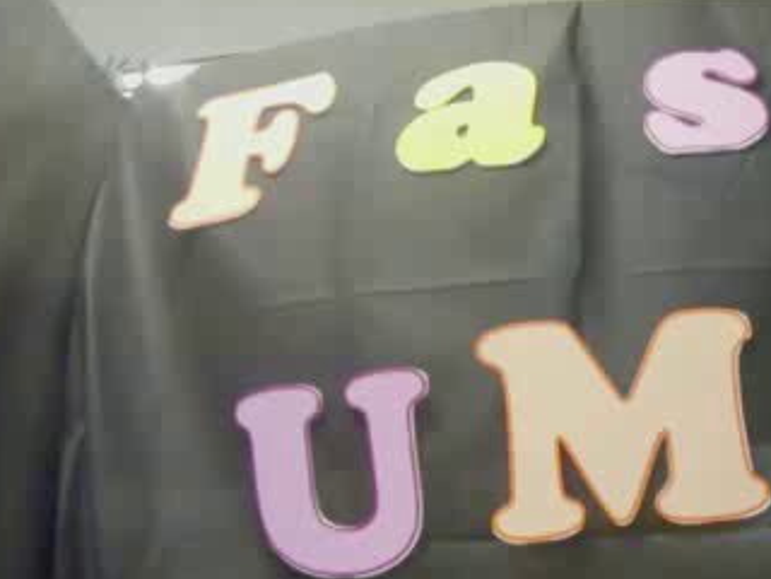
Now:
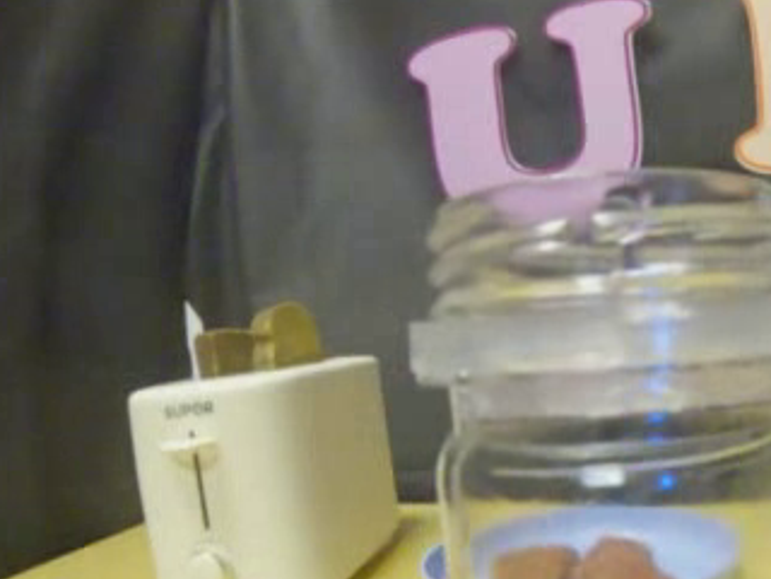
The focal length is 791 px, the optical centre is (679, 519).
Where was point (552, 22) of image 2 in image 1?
[350, 390]
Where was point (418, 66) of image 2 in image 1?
[243, 414]
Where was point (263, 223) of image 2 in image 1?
[122, 539]
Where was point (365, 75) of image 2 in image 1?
[200, 411]
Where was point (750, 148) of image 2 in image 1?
[504, 522]
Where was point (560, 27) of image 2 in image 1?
[356, 395]
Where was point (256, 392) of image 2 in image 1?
out of view
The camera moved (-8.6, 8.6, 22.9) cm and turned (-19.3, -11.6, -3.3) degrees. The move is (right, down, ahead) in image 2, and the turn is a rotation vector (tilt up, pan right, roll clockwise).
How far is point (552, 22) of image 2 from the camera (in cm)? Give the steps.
Match in image 1: (350, 390)
Lens distortion: too large to triangulate
Depth ≈ 74.2 cm
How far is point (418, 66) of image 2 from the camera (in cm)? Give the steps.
Match in image 1: (243, 414)
Lens distortion: too large to triangulate
Depth ≈ 80.2 cm
